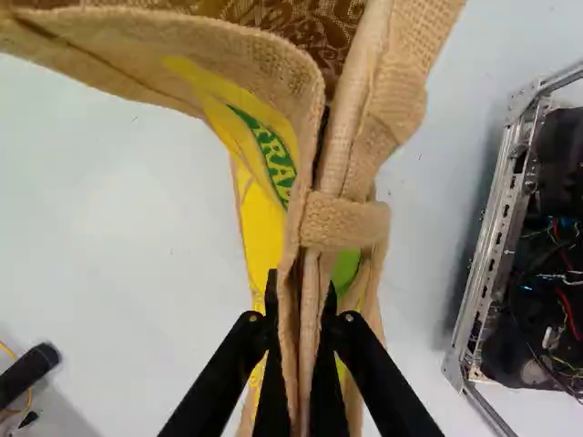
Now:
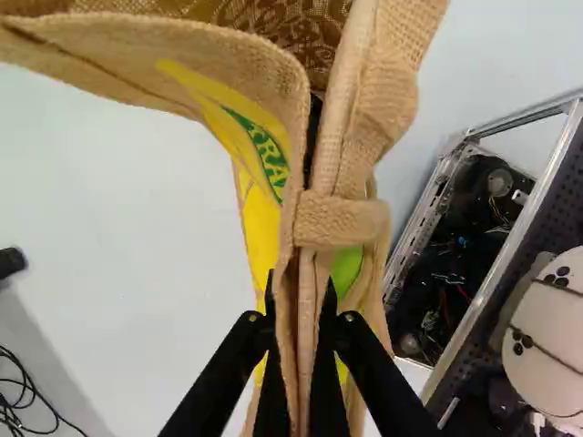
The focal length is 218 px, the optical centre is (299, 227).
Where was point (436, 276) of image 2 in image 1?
[547, 276]
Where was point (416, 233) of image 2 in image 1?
[502, 226]
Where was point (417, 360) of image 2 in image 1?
[544, 388]
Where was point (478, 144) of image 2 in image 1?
[552, 98]
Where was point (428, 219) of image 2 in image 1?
[514, 206]
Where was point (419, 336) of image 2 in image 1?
[543, 360]
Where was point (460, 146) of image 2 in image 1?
[530, 104]
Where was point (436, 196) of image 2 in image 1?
[516, 173]
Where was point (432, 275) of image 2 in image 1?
[540, 276]
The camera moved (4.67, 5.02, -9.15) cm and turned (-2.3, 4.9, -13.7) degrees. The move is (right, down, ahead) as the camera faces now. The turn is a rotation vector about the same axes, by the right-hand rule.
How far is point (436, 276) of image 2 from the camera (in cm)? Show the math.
Match in image 1: (547, 276)
Lens distortion: too large to triangulate
Estimated depth: about 47.0 cm
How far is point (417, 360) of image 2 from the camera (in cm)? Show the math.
Match in image 1: (544, 388)
Lens distortion: too large to triangulate
Estimated depth: about 48.4 cm
